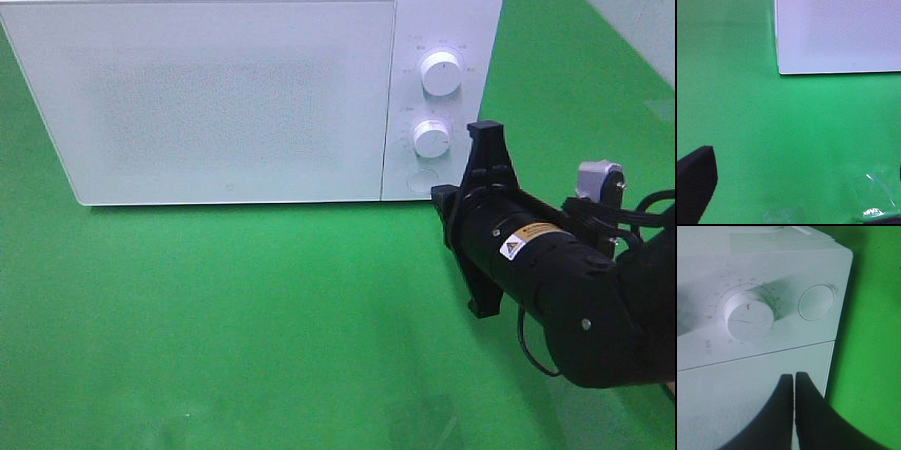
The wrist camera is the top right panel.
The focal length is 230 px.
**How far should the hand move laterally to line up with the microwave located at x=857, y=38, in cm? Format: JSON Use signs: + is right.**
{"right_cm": 10.6}

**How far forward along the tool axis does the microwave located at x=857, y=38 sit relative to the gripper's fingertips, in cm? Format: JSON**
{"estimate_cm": 39.9}

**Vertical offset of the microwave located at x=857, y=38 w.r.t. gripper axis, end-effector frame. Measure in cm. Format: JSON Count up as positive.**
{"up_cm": 2.5}

